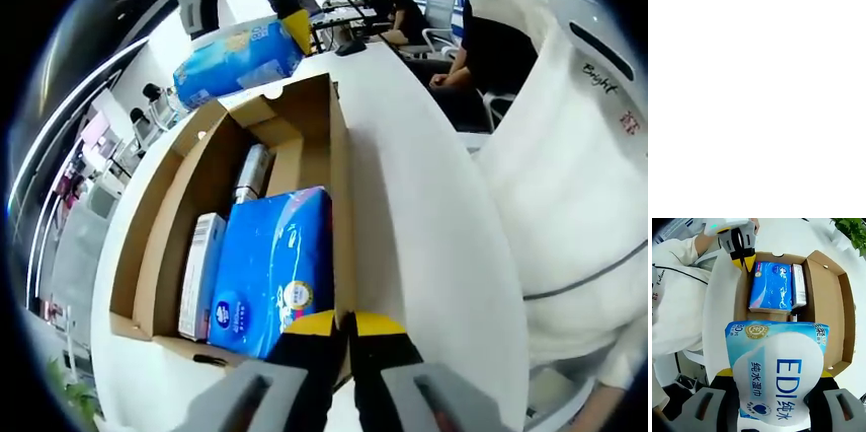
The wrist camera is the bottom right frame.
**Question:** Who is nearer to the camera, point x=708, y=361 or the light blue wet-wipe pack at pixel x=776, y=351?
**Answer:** The light blue wet-wipe pack at pixel x=776, y=351, it seems.

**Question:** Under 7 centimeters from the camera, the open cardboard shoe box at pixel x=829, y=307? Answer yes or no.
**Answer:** no

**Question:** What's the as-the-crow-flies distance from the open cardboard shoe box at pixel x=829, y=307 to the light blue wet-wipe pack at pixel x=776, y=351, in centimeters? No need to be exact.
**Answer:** Somewhere around 21 centimeters.

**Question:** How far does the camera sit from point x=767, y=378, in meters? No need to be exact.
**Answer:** 0.06 meters from the camera.

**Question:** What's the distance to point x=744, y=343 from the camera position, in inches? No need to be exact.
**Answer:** 3 inches.

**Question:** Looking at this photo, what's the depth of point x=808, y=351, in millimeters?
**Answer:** Roughly 57 millimeters from the viewpoint.

